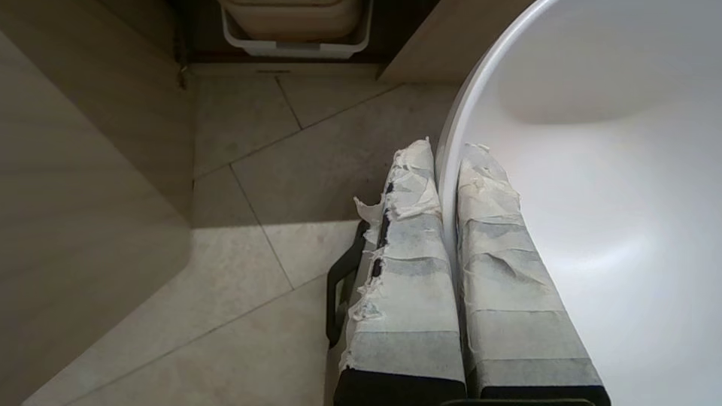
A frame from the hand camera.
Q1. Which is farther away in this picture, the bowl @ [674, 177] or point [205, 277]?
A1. Of the bowl @ [674, 177] and point [205, 277], the one sitting further away is point [205, 277].

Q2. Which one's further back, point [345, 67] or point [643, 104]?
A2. Between point [345, 67] and point [643, 104], the one lying at greater depth is point [345, 67].

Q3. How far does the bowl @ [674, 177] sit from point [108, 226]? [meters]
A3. The segment joining point [108, 226] and the bowl @ [674, 177] has a length of 0.658 m.

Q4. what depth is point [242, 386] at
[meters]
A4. Looking through the camera, point [242, 386] is about 1.187 m away.

